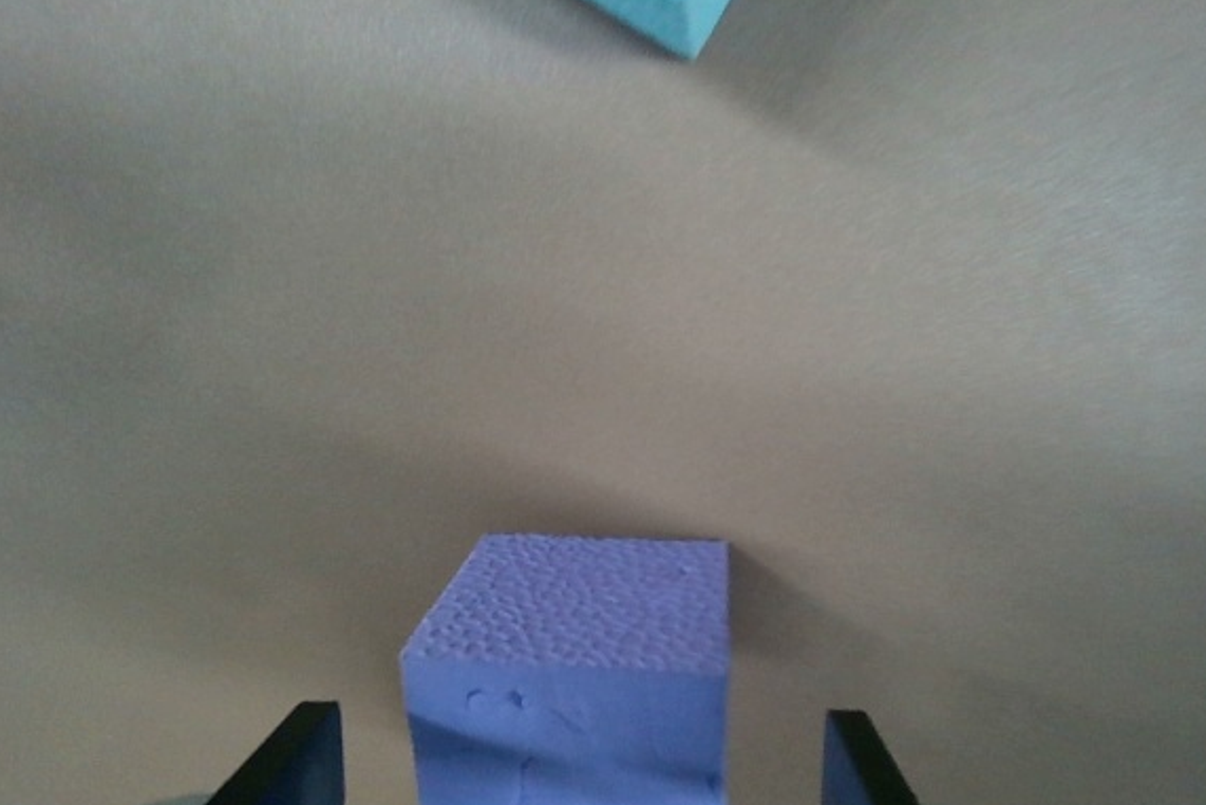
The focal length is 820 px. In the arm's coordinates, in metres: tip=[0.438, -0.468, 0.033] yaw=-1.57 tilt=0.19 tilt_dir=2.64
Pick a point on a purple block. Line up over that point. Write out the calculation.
Purple block: pixel (567, 668)
Going straight down, the gripper lands at: (584, 749)
Offset right in the image ≈ 0.001 m
Offset up in the image ≈ 0.029 m
Image right, in the arm's axes = (cos(yaw), sin(yaw)) = (cos(-1.57), sin(-1.57)) = (0.001, -1.000)
Image up, in the arm's axes = (-sin(yaw), cos(yaw)) = (1.000, 0.001)
Move = offset right × image right + offset up × image up = 0.001 × (0.001, -1.000) + 0.029 × (1.000, 0.001) = (0.029, -0.001) m
Target = tip + move = (0.438, -0.468) + (0.029, -0.001) = (0.467, -0.469) m
Length of the move = √(0.029² + (-0.001)²) = 0.029 m
Lined up already (within 0.02 m)? 0.029 ≥ 0.02, so no
